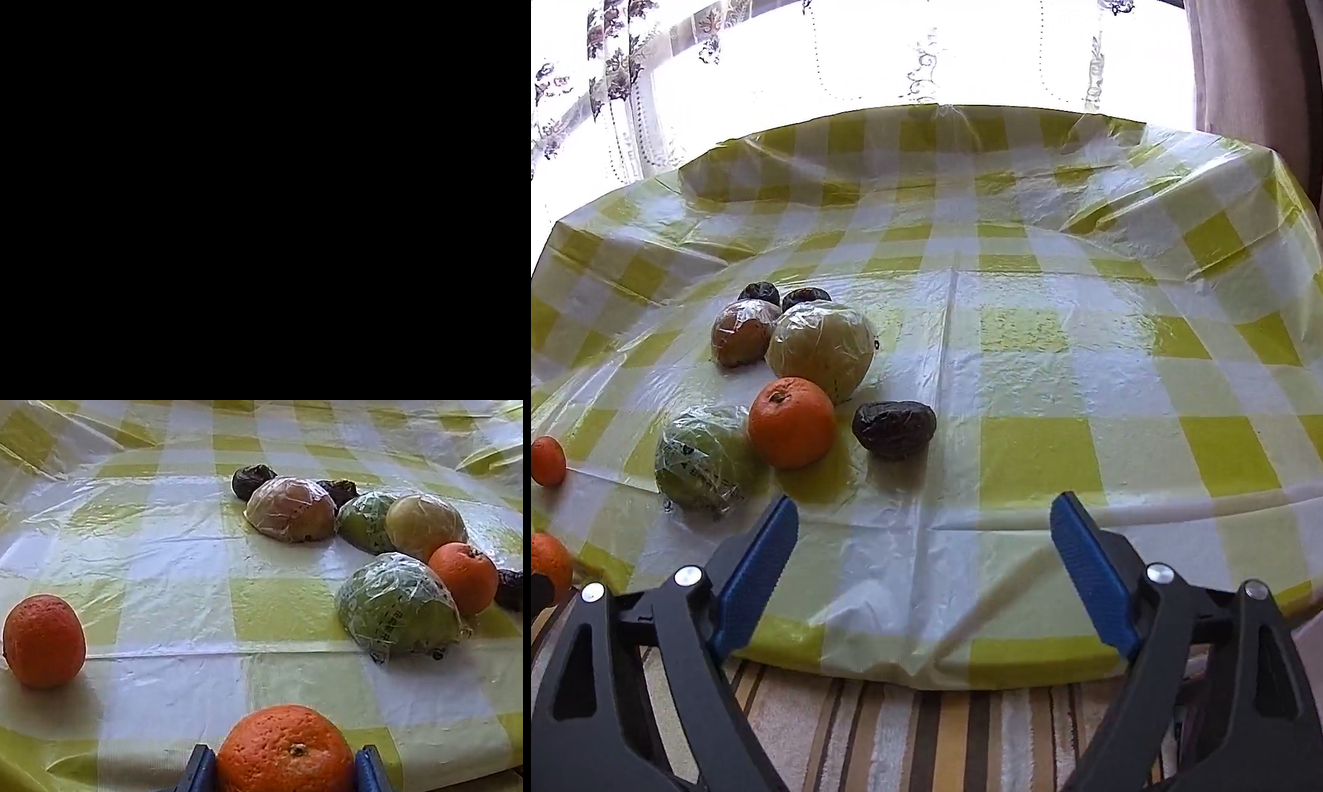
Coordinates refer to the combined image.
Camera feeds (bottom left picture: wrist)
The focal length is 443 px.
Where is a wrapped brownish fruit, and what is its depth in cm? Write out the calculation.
Pixel: (291, 510)
Endpoints: (245, 506), (336, 514)
Size in pixels = √((336 − 245)² + (514 − 506)²) = 91 px
Physical size ≈ 6.3 cm
Distance = focal length × physical size / size in pixels = 443 × 6.3 / 91 = 30.7 cm
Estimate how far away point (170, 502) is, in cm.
32.0
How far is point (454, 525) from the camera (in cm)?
26.3
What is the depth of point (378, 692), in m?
0.191
